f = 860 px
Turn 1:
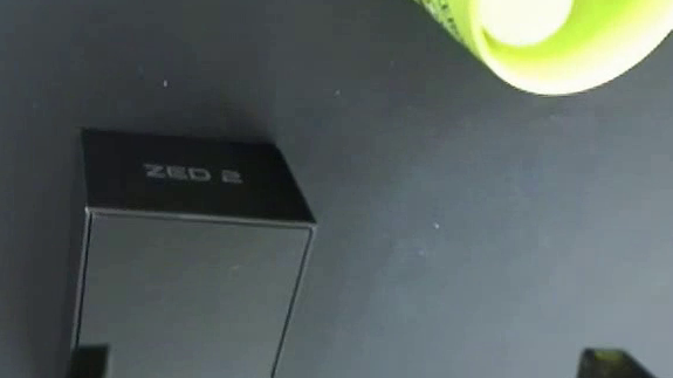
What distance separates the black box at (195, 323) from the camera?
About 385 millimeters

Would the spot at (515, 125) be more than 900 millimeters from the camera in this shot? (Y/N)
N

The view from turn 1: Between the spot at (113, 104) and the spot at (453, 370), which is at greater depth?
The spot at (453, 370)

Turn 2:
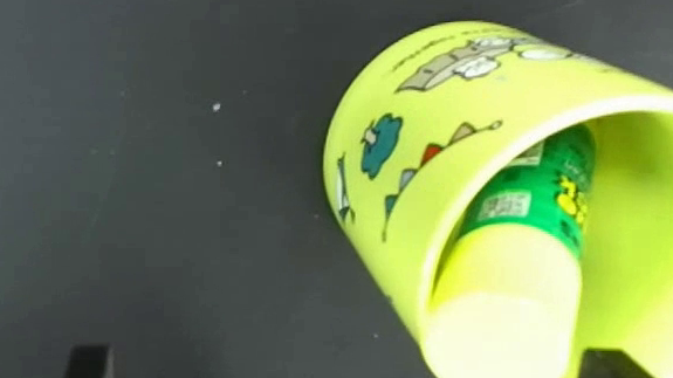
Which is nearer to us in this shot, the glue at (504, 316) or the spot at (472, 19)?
The glue at (504, 316)

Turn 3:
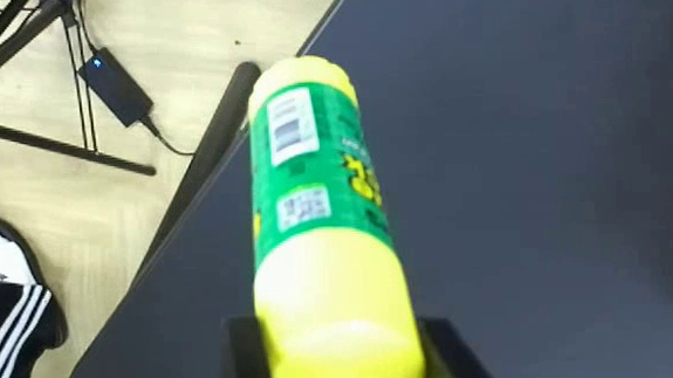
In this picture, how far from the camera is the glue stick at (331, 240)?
About 168 millimeters

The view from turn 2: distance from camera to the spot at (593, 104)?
About 198 millimeters

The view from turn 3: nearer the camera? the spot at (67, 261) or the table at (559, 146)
The table at (559, 146)

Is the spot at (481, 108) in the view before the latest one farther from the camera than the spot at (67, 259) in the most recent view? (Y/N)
N

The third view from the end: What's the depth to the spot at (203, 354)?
About 395 millimeters

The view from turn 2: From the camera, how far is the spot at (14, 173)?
About 263 millimeters

